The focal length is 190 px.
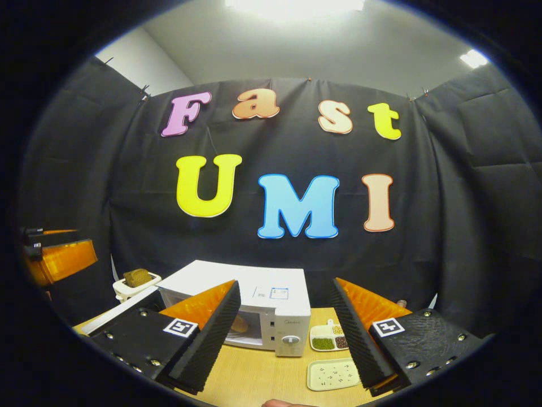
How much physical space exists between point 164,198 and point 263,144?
0.545 meters

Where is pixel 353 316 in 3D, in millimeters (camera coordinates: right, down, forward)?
(47, 76, 78)

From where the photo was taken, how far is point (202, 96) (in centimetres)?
79.8

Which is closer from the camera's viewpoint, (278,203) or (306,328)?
(306,328)

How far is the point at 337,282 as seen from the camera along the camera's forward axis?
0.429ft

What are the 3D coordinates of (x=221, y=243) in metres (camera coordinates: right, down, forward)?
(-0.218, 0.196, 0.746)

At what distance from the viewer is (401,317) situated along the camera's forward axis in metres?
0.058

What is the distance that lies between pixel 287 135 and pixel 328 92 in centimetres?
42.1

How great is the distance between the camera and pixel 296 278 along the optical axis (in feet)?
1.642

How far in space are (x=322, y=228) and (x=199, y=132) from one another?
2.546ft

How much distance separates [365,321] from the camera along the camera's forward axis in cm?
7.0

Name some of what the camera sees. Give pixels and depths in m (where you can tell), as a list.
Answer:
- pale dish (333, 373)
- white toaster (122, 289)
- microwave (262, 297): 0.382 m
- table (262, 378)

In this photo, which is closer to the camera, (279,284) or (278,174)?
(279,284)

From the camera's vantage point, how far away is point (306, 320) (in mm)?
307

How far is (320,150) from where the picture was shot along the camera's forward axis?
0.757m

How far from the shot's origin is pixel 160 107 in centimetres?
80.4

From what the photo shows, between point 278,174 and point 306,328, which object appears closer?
point 306,328

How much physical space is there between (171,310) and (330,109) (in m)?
0.998
